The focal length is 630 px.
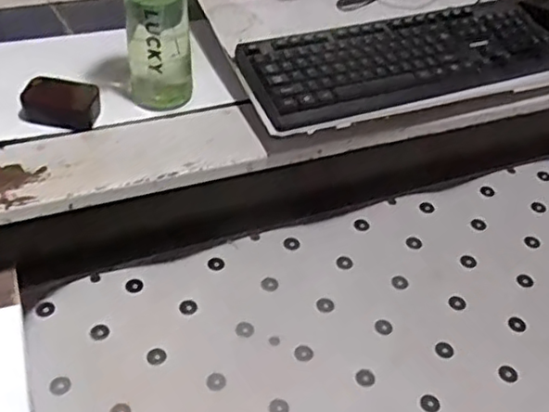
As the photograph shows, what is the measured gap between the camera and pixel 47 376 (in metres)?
0.64

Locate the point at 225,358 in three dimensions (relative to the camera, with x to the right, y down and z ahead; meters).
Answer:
(-0.052, 0.163, 0.672)

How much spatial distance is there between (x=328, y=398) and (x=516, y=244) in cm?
33.4

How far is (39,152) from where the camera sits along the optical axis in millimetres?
696

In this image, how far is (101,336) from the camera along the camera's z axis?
678mm

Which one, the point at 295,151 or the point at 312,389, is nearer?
the point at 312,389

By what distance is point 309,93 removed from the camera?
0.73 meters

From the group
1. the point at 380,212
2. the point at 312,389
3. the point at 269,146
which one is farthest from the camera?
the point at 380,212

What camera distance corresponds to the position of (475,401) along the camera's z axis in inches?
26.00

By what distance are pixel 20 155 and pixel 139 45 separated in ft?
0.58

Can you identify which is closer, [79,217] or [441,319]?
[441,319]

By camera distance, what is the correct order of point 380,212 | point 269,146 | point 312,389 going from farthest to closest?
point 380,212, point 269,146, point 312,389

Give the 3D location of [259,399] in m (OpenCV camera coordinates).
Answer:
(-0.016, 0.197, 0.642)

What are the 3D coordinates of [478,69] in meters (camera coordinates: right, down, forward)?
(0.263, -0.176, 0.819)

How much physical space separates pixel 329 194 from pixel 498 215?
298mm

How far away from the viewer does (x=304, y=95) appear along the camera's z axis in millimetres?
731

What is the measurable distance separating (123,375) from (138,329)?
0.05m

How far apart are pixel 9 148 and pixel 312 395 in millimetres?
420

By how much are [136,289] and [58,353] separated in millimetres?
110

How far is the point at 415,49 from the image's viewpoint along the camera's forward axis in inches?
31.59

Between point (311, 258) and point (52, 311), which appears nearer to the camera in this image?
point (52, 311)

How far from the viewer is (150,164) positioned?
0.69m

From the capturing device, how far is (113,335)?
67.9 cm
